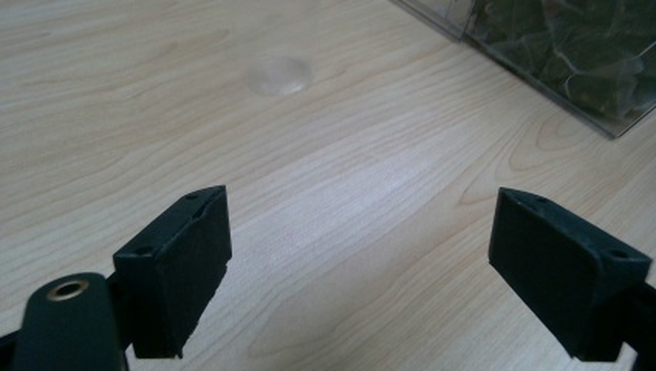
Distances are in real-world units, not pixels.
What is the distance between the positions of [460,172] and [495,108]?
69 millimetres

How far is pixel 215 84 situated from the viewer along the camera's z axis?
22.8 cm

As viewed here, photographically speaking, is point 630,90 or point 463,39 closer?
point 630,90

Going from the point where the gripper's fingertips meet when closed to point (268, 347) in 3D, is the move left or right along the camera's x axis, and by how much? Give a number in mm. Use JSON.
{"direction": "left", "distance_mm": 34}

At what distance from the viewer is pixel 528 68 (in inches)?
9.67

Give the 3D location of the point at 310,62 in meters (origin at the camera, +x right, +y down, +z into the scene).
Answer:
(-0.012, -0.081, 0.221)

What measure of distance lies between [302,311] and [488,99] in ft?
0.631

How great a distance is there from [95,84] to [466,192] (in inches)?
9.64

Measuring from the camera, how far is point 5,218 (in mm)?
160

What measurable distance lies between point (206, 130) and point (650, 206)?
0.852ft

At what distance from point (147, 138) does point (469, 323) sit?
195 millimetres

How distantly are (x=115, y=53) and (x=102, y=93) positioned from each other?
0.149 feet

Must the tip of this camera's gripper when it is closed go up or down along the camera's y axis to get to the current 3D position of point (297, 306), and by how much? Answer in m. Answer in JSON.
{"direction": "down", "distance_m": 0.045}

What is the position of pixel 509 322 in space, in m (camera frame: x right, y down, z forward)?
(0.080, 0.060, 0.146)

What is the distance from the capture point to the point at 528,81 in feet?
0.818

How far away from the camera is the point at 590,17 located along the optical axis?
7.98 inches

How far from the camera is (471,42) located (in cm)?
27.5

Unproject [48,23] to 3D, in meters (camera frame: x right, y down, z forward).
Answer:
(-0.217, -0.126, 0.259)

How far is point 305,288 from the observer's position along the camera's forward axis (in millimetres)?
150

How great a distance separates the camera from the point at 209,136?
0.199 m

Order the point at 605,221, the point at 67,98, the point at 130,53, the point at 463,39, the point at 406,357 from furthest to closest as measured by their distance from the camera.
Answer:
the point at 463,39 > the point at 130,53 > the point at 67,98 > the point at 605,221 > the point at 406,357

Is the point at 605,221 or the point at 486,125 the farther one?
the point at 486,125

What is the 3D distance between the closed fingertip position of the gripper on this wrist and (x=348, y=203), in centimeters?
6.5

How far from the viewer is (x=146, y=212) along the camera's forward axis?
16.8 centimetres

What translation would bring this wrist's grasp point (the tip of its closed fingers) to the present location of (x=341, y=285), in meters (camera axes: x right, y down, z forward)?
(-0.004, 0.037, 0.038)

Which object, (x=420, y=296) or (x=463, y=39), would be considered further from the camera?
(x=463, y=39)

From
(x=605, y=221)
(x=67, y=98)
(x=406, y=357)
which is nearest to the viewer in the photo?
(x=406, y=357)
